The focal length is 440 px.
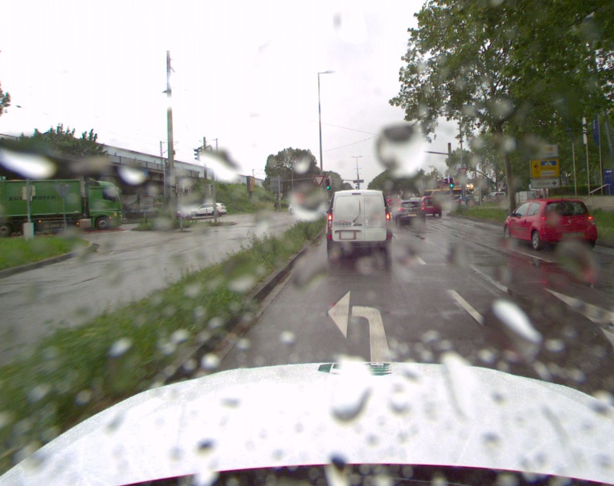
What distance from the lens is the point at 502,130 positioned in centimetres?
2556

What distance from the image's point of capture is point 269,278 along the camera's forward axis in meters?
8.08

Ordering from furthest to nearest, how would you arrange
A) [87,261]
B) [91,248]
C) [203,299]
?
[91,248], [87,261], [203,299]

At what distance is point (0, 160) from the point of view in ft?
49.1

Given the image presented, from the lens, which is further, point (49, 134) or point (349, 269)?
point (49, 134)

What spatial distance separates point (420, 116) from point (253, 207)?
50.0 metres

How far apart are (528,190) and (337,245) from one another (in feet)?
50.9

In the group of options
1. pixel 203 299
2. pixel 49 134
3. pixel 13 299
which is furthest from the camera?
pixel 49 134

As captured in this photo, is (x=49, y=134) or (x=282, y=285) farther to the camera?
(x=49, y=134)

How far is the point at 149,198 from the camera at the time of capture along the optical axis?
65.1m

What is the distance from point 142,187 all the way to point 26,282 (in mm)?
56363

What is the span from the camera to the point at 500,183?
73.7ft

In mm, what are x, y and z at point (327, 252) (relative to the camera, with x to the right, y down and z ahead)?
(560, 201, 11175)

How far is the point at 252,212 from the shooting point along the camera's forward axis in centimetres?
7415

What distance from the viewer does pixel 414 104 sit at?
2701 centimetres

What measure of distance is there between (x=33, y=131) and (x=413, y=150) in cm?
6292

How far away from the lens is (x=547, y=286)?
23.7 ft

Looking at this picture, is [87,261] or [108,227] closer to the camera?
[87,261]

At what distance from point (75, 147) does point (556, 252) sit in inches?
3048

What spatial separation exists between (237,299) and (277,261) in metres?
3.78

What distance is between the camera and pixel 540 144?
21299 mm

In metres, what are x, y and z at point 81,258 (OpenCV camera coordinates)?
(-7.97, 0.46, 16.87)

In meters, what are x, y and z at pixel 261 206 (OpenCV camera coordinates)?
(-7.69, -6.53, 78.86)
